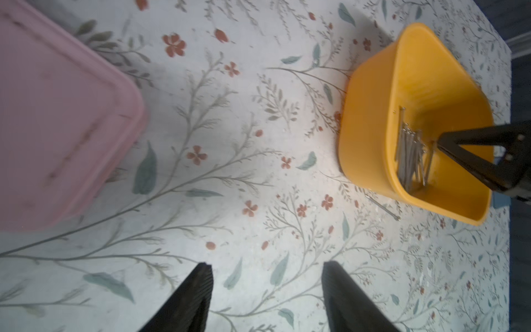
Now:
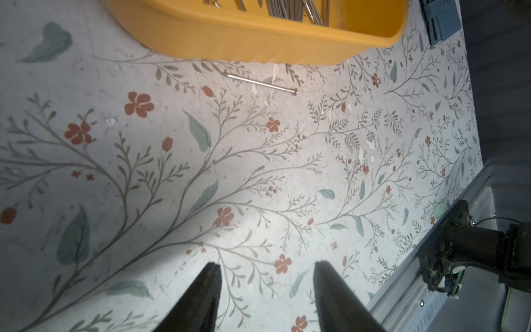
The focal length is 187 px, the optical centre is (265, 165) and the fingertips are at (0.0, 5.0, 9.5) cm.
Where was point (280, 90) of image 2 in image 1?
[389, 213]
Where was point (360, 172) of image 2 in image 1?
[418, 291]
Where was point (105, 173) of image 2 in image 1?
[302, 237]
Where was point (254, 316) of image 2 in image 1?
out of view
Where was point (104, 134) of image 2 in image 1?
[310, 214]
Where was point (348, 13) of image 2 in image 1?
[440, 178]
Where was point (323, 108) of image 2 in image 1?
[408, 234]
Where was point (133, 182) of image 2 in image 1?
[310, 247]
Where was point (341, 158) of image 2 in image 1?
[409, 275]
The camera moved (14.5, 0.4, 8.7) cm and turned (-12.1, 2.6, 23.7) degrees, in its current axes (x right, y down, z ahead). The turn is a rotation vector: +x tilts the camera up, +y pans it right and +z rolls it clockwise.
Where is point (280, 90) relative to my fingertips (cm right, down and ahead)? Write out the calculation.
Same point in image 1: (389, 213)
Lens distortion: small
Corrected for the turn = (389, 213) rotated by (12.1, -2.6, -23.7) degrees = (378, 123)
Parallax in x = 378 − 280 = 98 px
Pixels from centre = 378 − 265 = 113 px
Depth = (focal length × move right − pixels from centre × move ahead) / parallax = (187 × 14.5 − 113 × 8.7) / 98 = (2711.5 − 983.1) / 98 = 1728.4 / 98 = 17.6 cm
Right of the camera ≈ 1.5 cm
Down from the camera ≈ -6.7 cm
From the fingertips = (right, down, depth) − fingertips = (1.5, -6.7, 17.6) − (0.0, 5.0, 9.5) = (1.5, -11.7, 8.1) cm
Between the fingers? no
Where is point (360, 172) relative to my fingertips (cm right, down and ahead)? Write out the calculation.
Same point in image 1: (418, 291)
Lens distortion: small
Corrected for the turn = (418, 291) rotated by (12.1, -2.6, -23.7) degrees = (420, 178)
Parallax in x = 420 − 360 = 60 px
Pixels from centre = 420 − 265 = 155 px
Depth = (focal length × move right − pixels from centre × move ahead) / parallax = (187 × 14.5 − 155 × 8.7) / 60 = (2711.5 − 1348.5) / 60 = 1363 / 60 = 22.7 cm
Right of the camera ≈ 11.6 cm
Down from the camera ≈ 0.7 cm
From the fingertips = (right, down, depth) − fingertips = (11.6, 0.7, 22.7) − (0.0, 5.0, 9.5) = (11.6, -4.3, 13.2) cm
Between the fingers? no
